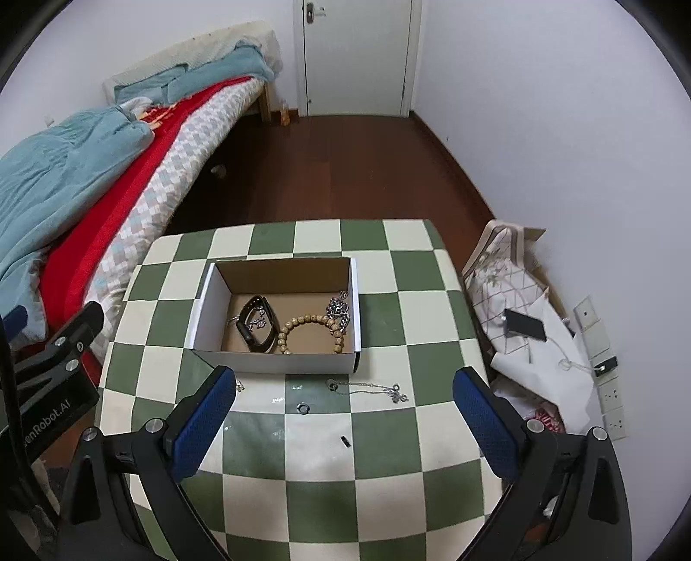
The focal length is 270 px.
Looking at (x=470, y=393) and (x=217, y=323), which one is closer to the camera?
(x=470, y=393)

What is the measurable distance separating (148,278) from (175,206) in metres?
0.302

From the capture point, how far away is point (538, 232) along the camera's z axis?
0.676 m

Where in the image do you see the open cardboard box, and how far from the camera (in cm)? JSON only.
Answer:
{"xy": [277, 360], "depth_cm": 27.0}

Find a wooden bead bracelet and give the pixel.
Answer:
(309, 335)

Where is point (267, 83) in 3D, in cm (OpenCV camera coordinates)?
(-56.8, -154.4, 145.3)

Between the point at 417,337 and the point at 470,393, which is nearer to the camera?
the point at 470,393

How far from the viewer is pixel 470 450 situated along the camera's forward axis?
257 mm

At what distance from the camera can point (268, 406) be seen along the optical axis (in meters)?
0.288

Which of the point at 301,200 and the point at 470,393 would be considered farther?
the point at 301,200

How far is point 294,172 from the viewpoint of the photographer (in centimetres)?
135.1

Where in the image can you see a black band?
(255, 324)

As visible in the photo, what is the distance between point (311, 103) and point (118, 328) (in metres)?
2.208

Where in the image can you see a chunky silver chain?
[339, 313]

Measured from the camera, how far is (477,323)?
0.734 m

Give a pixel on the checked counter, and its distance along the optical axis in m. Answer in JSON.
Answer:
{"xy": [380, 458], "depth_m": 0.257}

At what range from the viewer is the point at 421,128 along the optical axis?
5.792 feet

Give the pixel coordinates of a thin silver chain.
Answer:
(395, 392)

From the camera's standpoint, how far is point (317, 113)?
6.206 ft

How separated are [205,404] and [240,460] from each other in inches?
9.39

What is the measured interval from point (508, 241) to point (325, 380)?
0.685 m

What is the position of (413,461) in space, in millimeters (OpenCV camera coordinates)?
(79, 193, 253)

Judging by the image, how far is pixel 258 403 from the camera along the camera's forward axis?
0.289 meters
